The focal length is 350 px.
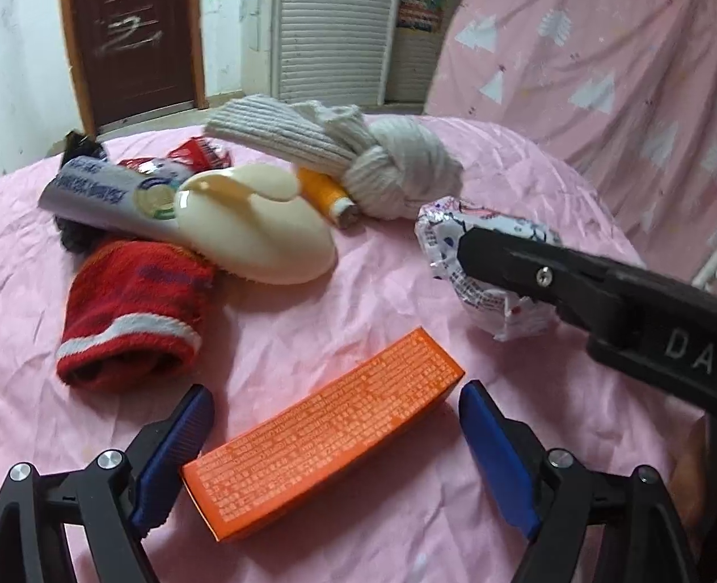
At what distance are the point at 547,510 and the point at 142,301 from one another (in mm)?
129

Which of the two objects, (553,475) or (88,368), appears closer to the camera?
(553,475)

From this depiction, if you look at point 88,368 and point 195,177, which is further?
point 195,177

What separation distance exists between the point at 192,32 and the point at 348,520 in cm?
253.0

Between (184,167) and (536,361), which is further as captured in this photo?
(184,167)

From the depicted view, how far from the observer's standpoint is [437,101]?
154.1 centimetres

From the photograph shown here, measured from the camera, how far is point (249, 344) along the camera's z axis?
0.426ft

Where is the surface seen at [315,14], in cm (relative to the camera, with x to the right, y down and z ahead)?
(-19.7, -148.4, 142.3)

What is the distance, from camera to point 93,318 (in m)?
0.10

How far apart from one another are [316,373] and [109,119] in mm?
2628

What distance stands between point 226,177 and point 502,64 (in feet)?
5.14

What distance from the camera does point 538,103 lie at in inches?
44.69

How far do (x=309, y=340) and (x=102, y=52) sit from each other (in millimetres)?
2529

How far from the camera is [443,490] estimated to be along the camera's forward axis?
10.1 centimetres

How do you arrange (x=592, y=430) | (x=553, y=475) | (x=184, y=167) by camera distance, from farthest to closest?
(x=184, y=167)
(x=592, y=430)
(x=553, y=475)

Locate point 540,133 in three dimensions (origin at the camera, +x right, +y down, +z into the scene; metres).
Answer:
(0.750, -0.639, 1.179)

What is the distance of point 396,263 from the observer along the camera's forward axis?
17.2 centimetres

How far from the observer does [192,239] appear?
127mm

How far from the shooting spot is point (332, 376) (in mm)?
126

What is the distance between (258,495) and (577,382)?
14.2 centimetres

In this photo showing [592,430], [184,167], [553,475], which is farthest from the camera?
[184,167]

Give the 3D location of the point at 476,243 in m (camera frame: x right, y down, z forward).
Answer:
(0.039, -0.016, 0.111)

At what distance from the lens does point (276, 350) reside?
13.0 centimetres
